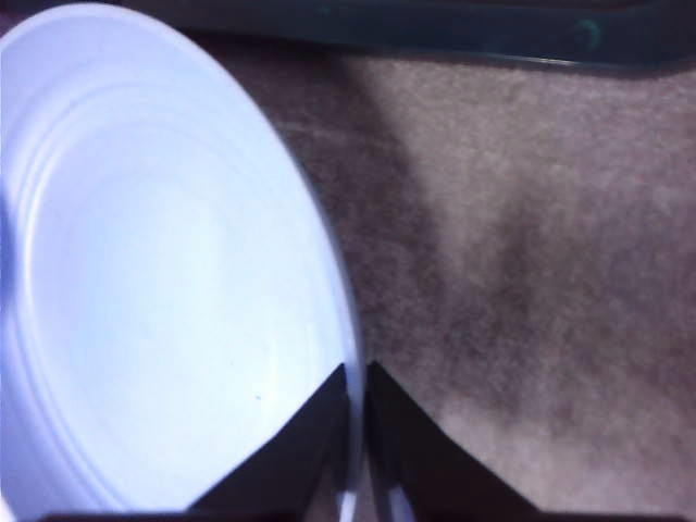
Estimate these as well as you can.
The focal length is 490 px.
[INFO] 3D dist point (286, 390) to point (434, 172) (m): 0.072
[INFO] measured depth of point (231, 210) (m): 0.137
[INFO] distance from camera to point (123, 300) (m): 0.168
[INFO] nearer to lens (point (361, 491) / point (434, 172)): point (434, 172)
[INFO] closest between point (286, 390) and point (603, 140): point (603, 140)
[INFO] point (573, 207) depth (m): 0.104
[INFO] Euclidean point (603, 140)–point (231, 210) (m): 0.093
